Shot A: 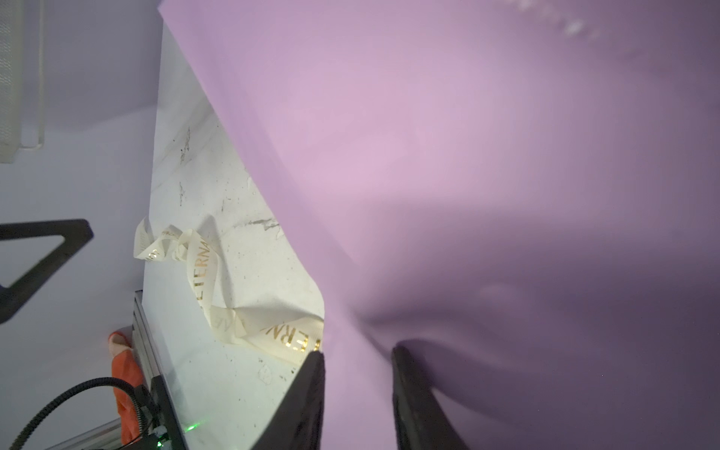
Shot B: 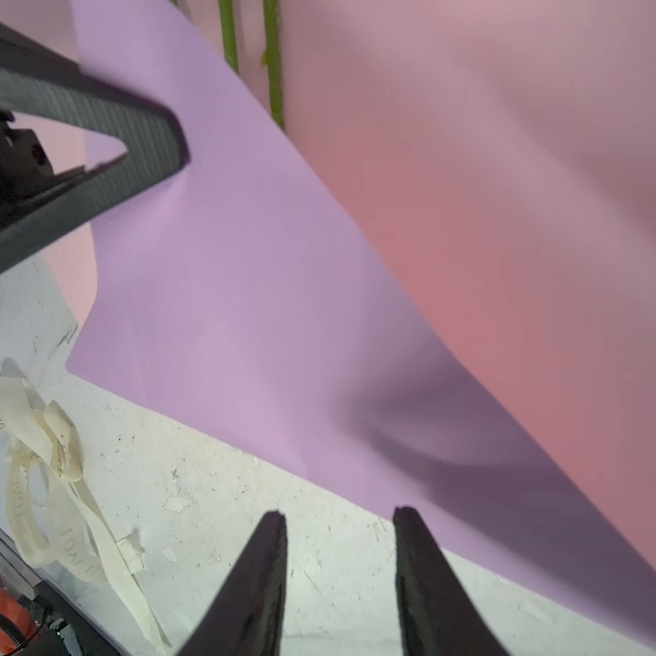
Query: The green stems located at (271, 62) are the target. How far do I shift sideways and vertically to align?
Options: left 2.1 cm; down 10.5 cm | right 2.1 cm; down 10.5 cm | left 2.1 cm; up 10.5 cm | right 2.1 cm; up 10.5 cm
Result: left 2.1 cm; up 10.5 cm
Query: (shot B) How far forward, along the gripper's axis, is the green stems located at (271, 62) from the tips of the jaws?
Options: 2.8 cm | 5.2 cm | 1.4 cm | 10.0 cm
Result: 10.0 cm
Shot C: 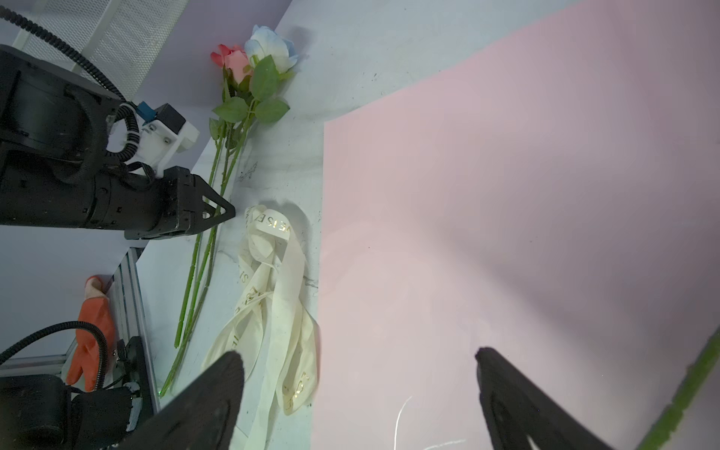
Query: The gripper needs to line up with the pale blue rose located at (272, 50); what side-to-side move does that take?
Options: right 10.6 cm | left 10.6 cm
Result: left 10.6 cm
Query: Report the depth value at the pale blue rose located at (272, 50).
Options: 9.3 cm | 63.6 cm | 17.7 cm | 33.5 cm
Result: 33.5 cm
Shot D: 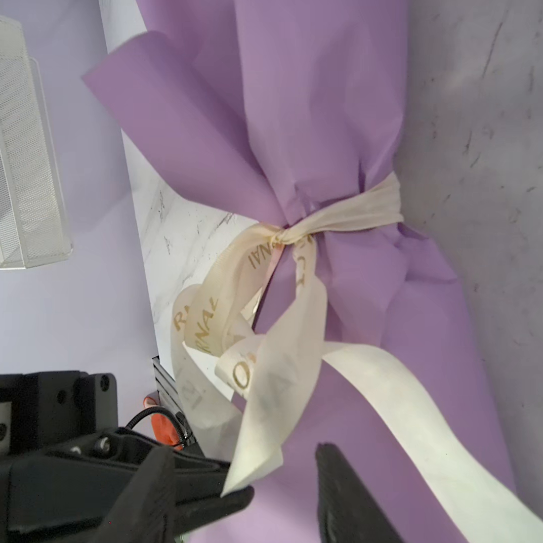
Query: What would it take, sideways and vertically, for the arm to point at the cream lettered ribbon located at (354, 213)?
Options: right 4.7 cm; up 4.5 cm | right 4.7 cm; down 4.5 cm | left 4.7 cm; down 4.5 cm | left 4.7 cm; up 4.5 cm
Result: right 4.7 cm; up 4.5 cm
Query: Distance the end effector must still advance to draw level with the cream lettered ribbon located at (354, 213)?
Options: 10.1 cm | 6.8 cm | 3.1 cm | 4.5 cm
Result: 6.8 cm
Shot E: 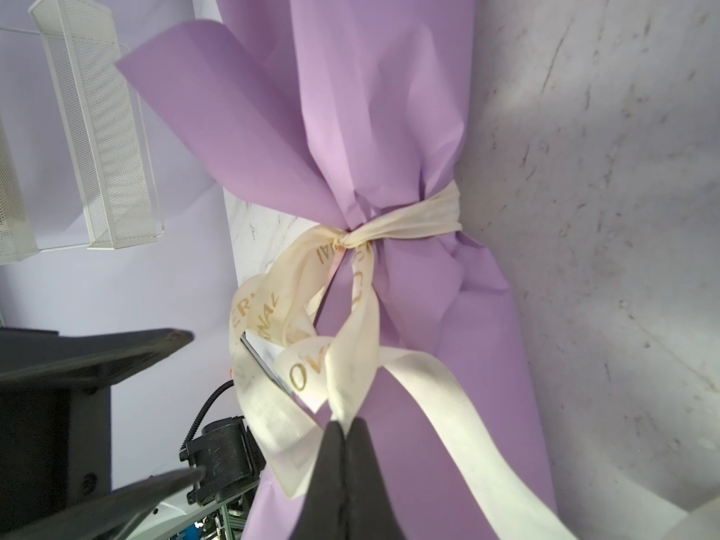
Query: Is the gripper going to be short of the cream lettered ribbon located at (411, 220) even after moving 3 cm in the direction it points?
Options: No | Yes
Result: Yes
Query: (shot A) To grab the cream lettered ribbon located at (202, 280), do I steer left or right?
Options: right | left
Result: left
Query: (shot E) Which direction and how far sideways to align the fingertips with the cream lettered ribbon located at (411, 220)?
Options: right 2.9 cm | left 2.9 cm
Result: right 2.9 cm
